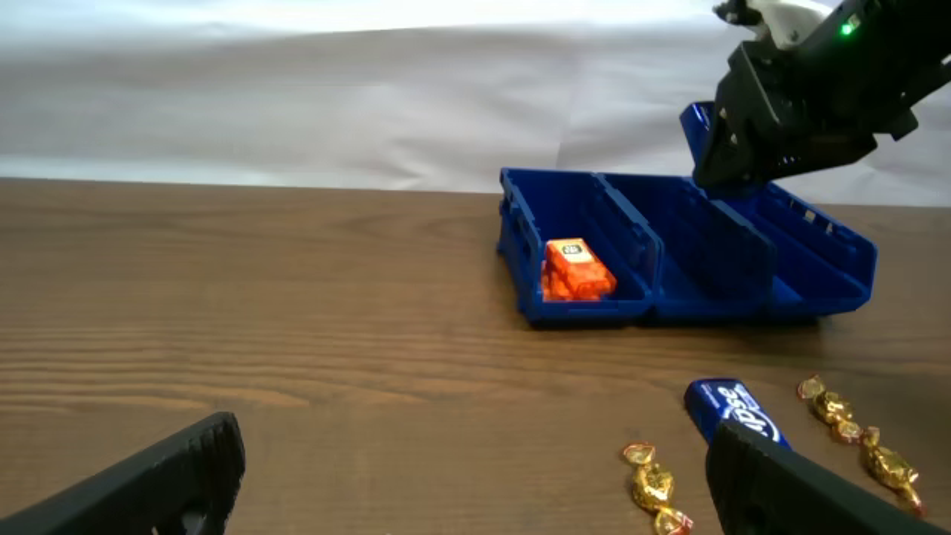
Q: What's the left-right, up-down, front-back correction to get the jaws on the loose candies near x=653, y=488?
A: 9.9 centimetres right, then 15.8 centimetres down, then 12.3 centimetres forward.
